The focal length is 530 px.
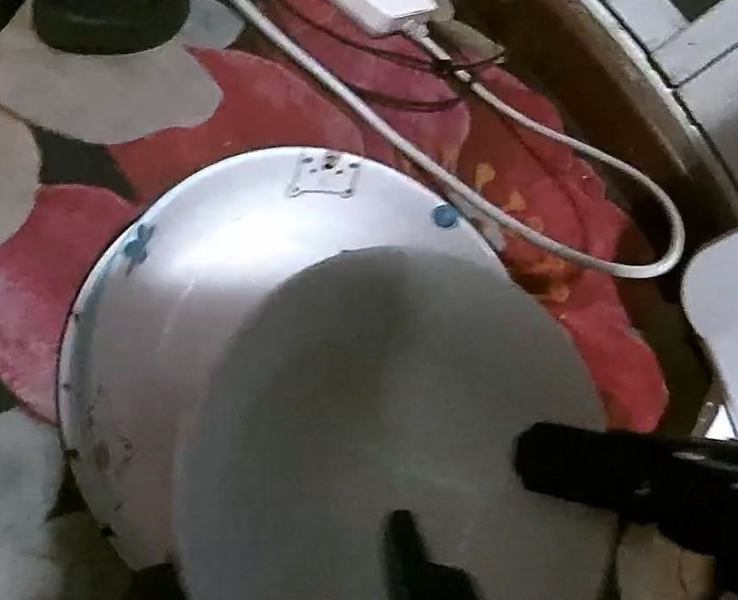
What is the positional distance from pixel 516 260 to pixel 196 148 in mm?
215

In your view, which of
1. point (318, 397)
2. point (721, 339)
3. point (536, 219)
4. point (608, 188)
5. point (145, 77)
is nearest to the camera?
point (318, 397)

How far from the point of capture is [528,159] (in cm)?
41.9

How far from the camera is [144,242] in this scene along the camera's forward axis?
0.164 m

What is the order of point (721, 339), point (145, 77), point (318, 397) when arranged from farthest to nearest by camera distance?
point (721, 339)
point (145, 77)
point (318, 397)

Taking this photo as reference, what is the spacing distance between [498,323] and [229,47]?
0.866 feet

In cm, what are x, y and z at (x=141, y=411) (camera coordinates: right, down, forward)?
(-7.5, 3.5, 16.1)

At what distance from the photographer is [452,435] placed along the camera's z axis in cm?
13.9

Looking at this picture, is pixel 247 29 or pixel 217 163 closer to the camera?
pixel 217 163

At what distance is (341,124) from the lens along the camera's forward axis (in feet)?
1.048

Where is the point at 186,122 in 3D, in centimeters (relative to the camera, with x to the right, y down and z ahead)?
(-9.4, -9.9, 26.4)

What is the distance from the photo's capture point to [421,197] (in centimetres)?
23.0

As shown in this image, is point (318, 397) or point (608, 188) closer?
point (318, 397)

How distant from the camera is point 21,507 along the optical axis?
0.155 meters

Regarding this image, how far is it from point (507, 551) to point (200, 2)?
1.190 feet

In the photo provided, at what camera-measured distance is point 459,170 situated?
0.362m

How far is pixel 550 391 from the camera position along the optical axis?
0.469ft

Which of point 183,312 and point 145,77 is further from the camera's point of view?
point 145,77

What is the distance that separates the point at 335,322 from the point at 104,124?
0.637 feet

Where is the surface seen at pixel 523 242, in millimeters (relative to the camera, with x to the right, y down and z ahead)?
(109, -43, 366)

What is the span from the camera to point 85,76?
24.5 cm

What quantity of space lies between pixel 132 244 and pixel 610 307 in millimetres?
360
